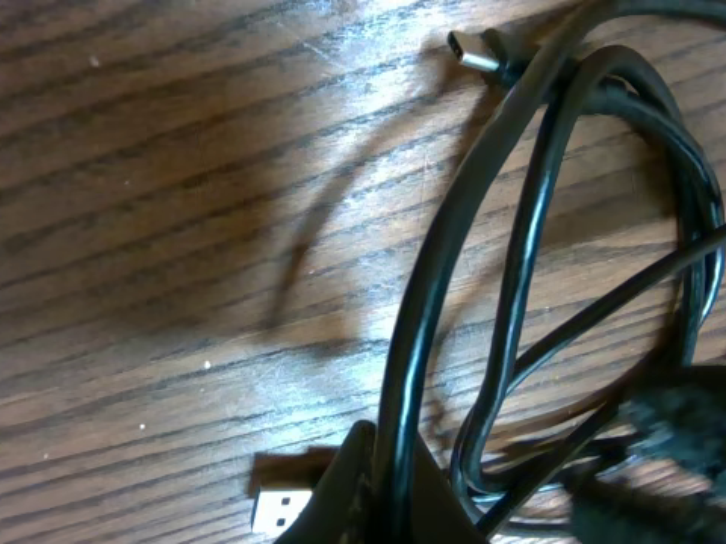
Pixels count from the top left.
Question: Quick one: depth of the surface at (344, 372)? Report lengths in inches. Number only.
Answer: 4.4

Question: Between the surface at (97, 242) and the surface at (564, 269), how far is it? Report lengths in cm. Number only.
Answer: 9.9

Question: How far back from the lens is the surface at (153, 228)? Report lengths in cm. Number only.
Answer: 9.1

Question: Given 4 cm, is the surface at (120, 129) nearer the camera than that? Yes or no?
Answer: no

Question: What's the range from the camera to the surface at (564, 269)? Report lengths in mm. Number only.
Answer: 115

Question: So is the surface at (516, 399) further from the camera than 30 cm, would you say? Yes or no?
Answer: no

